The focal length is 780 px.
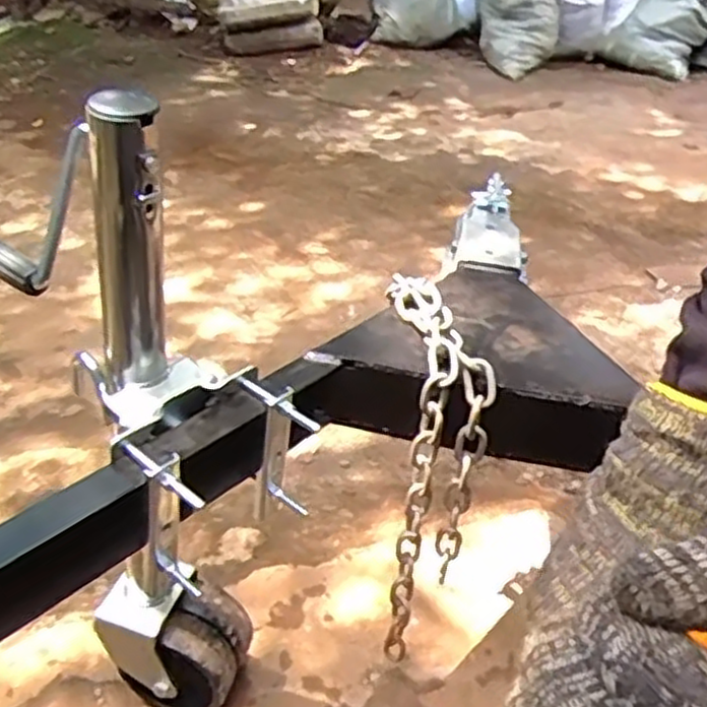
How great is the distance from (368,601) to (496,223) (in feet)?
1.92

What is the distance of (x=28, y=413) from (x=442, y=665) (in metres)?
1.00

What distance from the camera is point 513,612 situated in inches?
45.42

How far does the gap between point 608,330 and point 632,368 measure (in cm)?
20.3

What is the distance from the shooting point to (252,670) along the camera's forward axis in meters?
1.04

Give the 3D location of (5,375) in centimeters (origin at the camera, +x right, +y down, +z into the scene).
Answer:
(-77.9, 4.9, 171.2)

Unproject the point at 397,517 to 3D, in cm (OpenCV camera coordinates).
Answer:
(7.5, 28.0, 132.7)

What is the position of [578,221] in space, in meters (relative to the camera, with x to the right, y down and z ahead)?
(0.794, -0.465, 2.772)

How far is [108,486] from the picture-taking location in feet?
2.07

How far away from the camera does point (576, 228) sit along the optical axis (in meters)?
2.73

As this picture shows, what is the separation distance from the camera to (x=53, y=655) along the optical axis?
1.02 m

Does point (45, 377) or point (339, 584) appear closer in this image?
point (339, 584)

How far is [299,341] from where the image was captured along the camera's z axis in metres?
1.96

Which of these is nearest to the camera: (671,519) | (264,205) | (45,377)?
(671,519)

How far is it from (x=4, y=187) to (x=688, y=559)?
9.404 feet

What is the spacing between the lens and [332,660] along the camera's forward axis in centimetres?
107.0

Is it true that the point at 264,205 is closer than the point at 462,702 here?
No

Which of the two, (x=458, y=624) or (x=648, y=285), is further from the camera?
(x=648, y=285)

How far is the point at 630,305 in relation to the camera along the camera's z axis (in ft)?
7.09

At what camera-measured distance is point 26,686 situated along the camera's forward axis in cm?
99.1

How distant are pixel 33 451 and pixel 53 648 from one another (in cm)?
54.2

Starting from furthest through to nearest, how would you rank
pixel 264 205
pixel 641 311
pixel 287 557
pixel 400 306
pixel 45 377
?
pixel 264 205
pixel 641 311
pixel 45 377
pixel 287 557
pixel 400 306

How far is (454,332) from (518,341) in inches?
3.49
